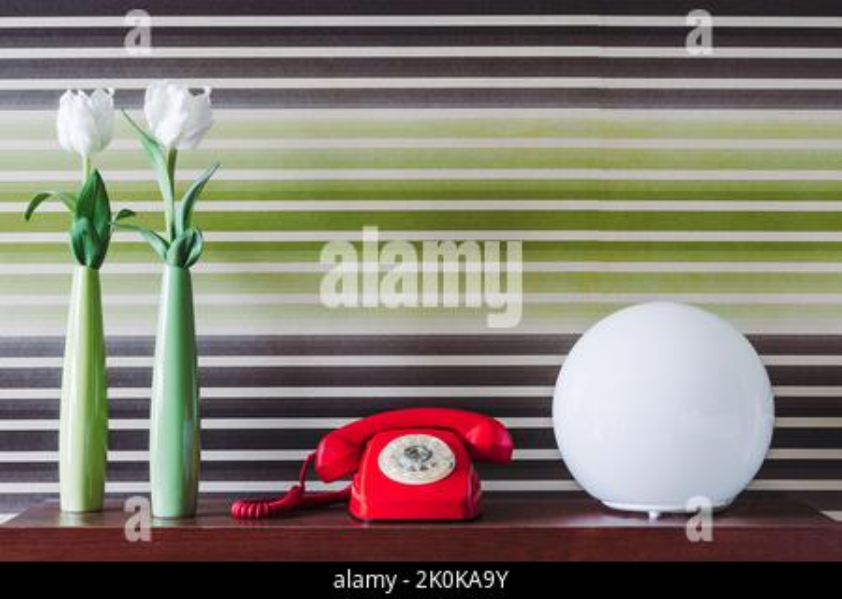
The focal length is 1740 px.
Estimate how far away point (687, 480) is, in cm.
188.8
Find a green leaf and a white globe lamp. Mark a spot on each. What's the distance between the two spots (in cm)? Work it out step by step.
Green leaf: pixel (156, 165), depth ≈ 206.2 cm
White globe lamp: pixel (663, 410), depth ≈ 187.6 cm
Difference in the image plane ≈ 64.0 cm
Depth difference = 206.2 - 187.6 = 18.6 cm
Distance = √(difference in the image plane² + depth difference²) = √(64.0² + 18.6²) = 66.6 cm
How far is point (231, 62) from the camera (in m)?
2.203
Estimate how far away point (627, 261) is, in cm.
219.6
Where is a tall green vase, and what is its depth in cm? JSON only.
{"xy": [174, 401], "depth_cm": 198.1}
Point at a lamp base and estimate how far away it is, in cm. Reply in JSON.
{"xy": [661, 508], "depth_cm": 191.3}
